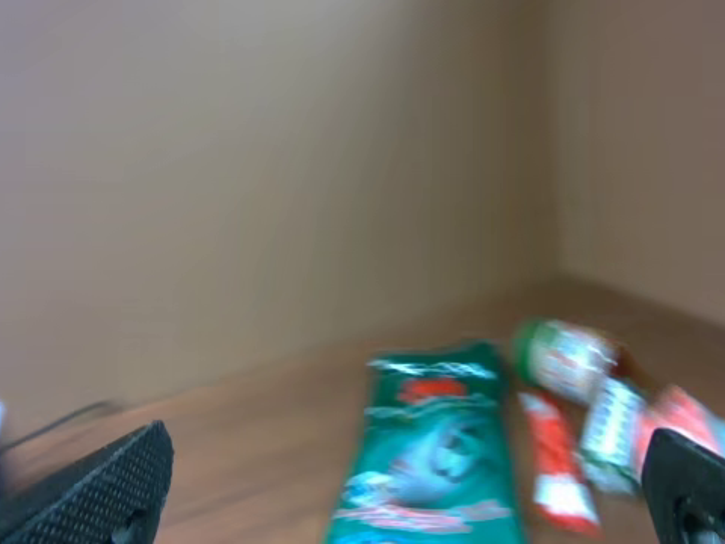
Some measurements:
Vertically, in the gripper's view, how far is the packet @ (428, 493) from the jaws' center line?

The up/down offset of the packet @ (428, 493) from the tool axis, in the tool frame, is 23.0 centimeters down.

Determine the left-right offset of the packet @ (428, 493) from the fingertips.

Seen from the wrist camera, the packet @ (428, 493) is offset from the fingertips by 1.4 centimeters right.

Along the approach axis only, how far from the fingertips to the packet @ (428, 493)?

The axial distance from the jaws to the packet @ (428, 493) is 19.0 centimeters.

